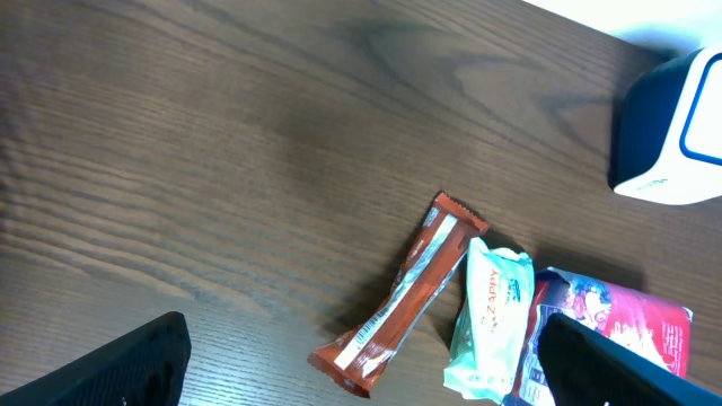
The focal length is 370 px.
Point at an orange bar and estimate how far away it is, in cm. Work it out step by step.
Position in the image: (401, 298)
Edges: (336, 381), (466, 207)
Size in pixels = √((466 - 336)² + (381 - 207)²) = 217 px
True size ≈ 17.3 cm
Distance = focal length × true size / size in pixels = 370 × 17.3 / 217 = 29.5 cm
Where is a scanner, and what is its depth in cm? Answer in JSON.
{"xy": [671, 135], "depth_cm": 29.7}
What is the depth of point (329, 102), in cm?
31.5
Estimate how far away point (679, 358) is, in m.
0.278
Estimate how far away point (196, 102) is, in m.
0.295
